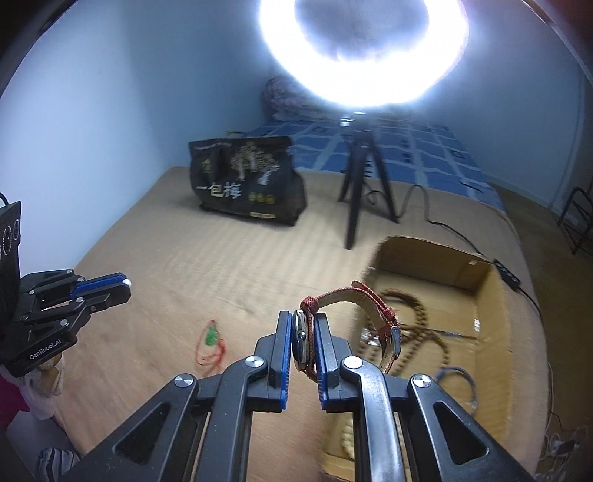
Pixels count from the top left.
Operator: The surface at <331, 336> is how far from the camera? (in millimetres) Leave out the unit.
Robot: 97
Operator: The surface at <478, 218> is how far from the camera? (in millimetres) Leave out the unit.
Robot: 378
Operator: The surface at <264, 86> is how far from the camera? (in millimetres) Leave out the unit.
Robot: 935
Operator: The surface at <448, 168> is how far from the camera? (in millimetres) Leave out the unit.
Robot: 576
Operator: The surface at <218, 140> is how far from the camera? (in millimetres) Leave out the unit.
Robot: 354
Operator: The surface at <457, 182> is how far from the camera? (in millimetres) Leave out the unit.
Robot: 506
